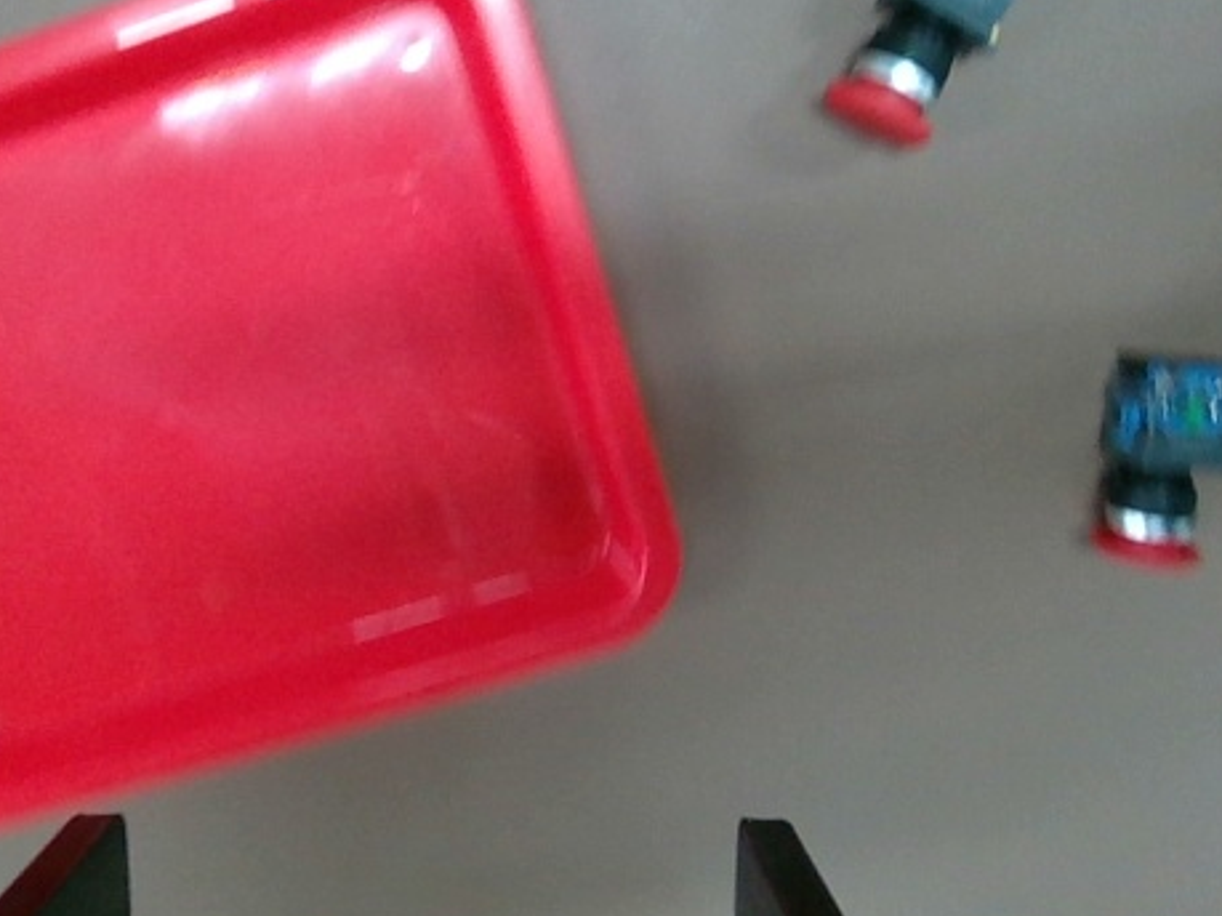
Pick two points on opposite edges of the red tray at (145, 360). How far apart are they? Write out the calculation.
True size ≈ 26.3 cm
Edge pixels: (30, 37), (243, 754)
Size in pixels = √((243 − 30)² + (754 − 37)²) = 748 px
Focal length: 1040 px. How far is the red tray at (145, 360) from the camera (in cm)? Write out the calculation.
Depth = focal length × true size ÷ size in pixels = 1040 × 26.3 ÷ 748 = 36.6 cm
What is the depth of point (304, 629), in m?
0.41
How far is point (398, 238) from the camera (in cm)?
36.6
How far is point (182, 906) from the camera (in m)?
0.45
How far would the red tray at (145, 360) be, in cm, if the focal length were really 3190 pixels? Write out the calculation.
Depth = focal length × true size ÷ size in pixels = 3190 × 26.3 ÷ 748 = 112.2 cm
